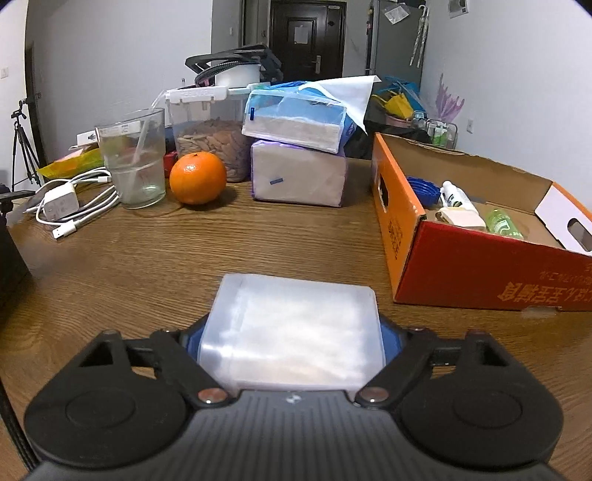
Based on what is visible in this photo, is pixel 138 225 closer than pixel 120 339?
No

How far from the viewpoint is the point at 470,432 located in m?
0.039

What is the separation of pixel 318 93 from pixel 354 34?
4.554 m

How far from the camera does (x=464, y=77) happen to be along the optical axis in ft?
4.608

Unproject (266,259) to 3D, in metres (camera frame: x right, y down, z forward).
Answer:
(-0.023, 0.010, 0.227)

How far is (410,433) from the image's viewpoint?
4.4cm

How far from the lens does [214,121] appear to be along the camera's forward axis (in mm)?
298

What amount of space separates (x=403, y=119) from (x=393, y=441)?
97.91 inches

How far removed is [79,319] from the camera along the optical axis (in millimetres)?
158

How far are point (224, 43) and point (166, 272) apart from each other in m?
2.894

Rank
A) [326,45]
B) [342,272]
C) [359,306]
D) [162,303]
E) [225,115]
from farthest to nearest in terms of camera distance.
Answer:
[326,45], [225,115], [342,272], [162,303], [359,306]

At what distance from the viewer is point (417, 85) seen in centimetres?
231.1

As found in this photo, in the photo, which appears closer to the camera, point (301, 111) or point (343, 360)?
point (343, 360)

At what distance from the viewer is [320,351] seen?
9.6 cm

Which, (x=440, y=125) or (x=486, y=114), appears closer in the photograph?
(x=486, y=114)

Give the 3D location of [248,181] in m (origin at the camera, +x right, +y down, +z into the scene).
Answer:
(-0.061, -0.086, 0.350)

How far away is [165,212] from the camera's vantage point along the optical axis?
0.282 meters

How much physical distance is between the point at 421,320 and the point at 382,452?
15.6 centimetres

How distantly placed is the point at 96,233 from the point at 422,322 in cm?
32.3

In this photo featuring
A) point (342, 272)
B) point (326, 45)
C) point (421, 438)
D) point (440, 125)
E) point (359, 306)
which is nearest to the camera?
point (421, 438)

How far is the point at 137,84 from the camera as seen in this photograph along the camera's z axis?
2.065 m

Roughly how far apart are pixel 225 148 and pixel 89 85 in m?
3.240

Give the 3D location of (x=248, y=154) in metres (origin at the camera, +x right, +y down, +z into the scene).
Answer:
(-0.058, -0.115, 0.329)
